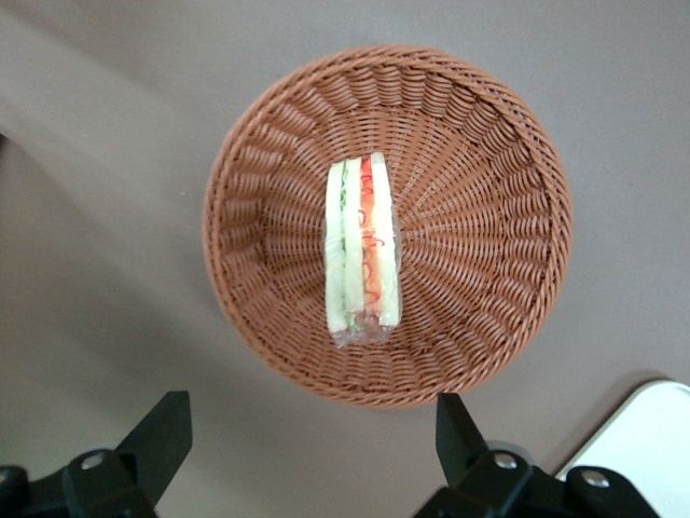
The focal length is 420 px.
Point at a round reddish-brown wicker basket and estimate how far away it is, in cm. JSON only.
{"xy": [507, 195], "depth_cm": 35.4}
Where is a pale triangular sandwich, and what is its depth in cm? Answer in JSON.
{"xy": [363, 245], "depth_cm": 29.7}
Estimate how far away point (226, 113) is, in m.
0.376
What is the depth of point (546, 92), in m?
0.351
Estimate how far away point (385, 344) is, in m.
0.405
